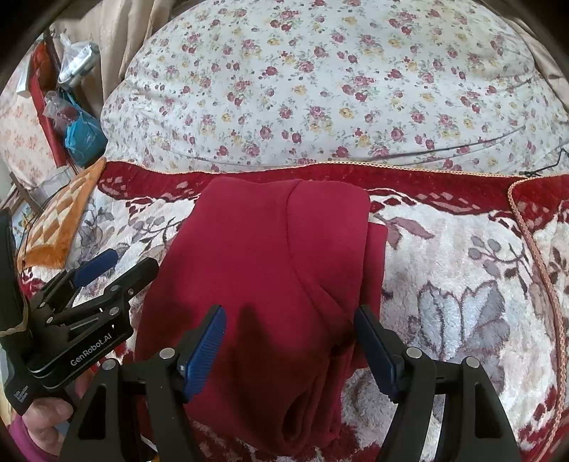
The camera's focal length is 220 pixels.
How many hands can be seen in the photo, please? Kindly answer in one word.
One
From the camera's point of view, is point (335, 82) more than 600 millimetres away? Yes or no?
No
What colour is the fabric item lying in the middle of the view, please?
Dark red
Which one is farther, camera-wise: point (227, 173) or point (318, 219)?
Point (227, 173)
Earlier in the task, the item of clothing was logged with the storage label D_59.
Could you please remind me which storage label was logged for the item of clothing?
The item of clothing was logged with the storage label D_59.
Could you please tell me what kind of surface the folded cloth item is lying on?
A plush floral blanket
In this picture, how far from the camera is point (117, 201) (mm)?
445 millimetres
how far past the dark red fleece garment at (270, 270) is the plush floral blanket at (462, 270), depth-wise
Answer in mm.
30 millimetres
